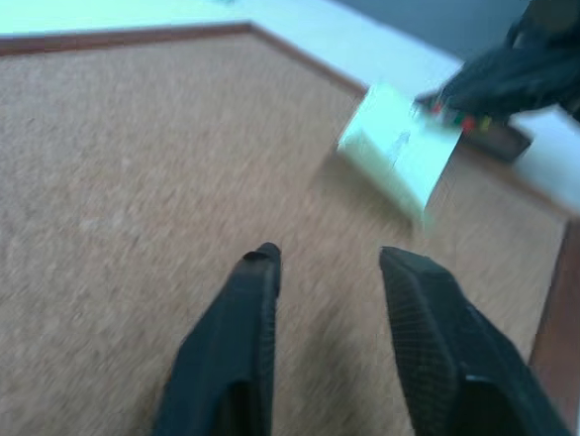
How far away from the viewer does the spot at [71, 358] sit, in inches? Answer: 3.9 inches.
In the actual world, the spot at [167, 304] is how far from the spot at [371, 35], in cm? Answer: 51.2 centimetres.
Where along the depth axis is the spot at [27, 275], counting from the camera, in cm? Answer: 11.2 centimetres.
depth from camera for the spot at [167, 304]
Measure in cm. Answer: 11.7 centimetres.
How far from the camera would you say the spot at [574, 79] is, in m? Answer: 0.174 metres.
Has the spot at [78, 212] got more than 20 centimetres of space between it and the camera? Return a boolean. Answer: False
